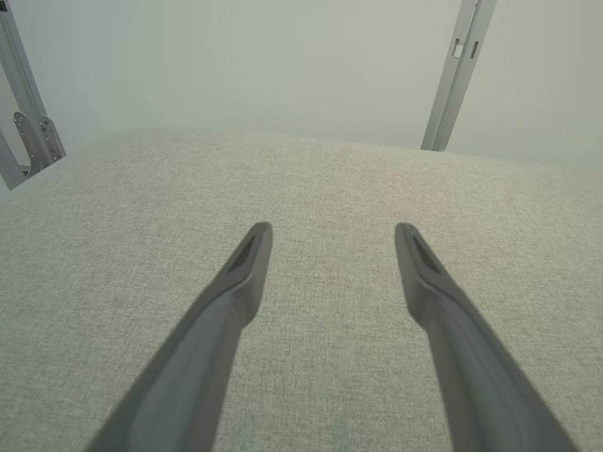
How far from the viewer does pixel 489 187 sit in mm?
352

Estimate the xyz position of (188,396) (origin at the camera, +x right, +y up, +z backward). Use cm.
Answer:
(-2.2, -3.4, -6.2)

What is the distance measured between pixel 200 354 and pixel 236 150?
36.0cm

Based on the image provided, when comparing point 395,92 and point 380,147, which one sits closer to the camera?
point 380,147

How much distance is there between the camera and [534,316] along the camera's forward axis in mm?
209

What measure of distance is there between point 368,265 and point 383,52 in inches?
23.53

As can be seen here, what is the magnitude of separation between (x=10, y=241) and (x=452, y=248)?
1.210ft

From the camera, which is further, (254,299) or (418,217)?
(418,217)

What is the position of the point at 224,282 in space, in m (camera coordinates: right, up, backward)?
(-0.020, -0.015, -0.083)

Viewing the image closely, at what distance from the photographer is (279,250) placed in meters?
0.250

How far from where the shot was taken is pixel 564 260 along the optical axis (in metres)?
0.253

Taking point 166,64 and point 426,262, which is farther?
point 166,64

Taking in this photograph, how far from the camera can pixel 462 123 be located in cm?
73.7

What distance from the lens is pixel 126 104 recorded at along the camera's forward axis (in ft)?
2.522

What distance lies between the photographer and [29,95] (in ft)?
2.460

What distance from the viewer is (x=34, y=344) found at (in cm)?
19.0

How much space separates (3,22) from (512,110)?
1181mm

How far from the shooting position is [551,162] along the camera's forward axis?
0.770 meters

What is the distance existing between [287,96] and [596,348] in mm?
706

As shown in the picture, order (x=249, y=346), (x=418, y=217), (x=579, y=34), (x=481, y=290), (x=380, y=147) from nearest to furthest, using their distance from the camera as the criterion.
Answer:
(x=249, y=346) < (x=481, y=290) < (x=418, y=217) < (x=380, y=147) < (x=579, y=34)

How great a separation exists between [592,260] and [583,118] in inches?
27.39

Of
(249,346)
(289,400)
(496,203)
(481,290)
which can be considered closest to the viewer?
(289,400)

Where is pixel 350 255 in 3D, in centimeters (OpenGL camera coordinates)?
(4.0, -2.4, -24.8)
